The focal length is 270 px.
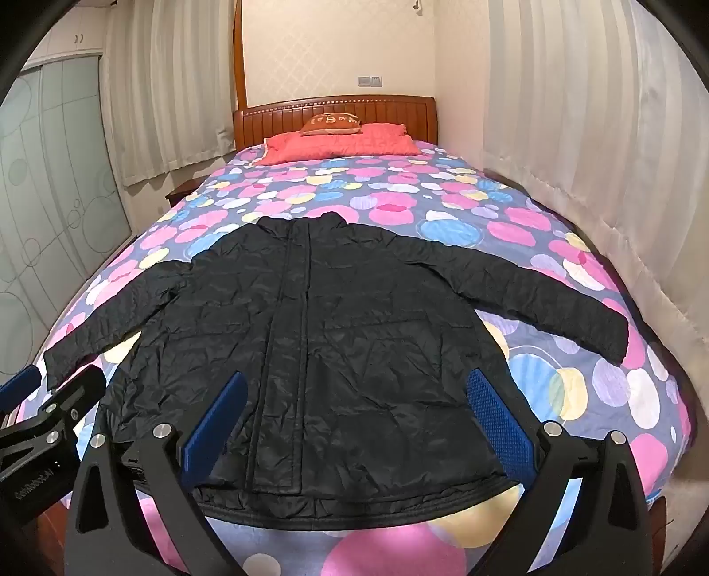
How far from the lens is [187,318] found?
1.206ft

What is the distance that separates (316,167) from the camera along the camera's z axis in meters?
1.166

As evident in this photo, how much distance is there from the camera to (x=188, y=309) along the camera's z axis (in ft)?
1.255

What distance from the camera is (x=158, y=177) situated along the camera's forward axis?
170.2 centimetres

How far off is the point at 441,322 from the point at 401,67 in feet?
6.484

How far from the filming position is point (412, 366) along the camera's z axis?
0.317 m

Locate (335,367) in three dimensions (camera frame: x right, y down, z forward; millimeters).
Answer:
(-28, 83, 316)

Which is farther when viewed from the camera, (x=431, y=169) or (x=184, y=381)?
(x=431, y=169)

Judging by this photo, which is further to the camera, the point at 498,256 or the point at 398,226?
the point at 398,226

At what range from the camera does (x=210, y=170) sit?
1764 mm

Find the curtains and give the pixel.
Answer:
(576, 110)

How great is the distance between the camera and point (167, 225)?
762 mm

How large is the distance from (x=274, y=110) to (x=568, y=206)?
1.863m

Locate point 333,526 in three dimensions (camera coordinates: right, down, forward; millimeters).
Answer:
(-22, 203, 177)

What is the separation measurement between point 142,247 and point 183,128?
152.7 centimetres

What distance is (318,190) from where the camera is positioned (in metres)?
0.866

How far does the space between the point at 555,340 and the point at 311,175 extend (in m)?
1.043

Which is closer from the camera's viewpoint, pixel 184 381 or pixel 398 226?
pixel 184 381
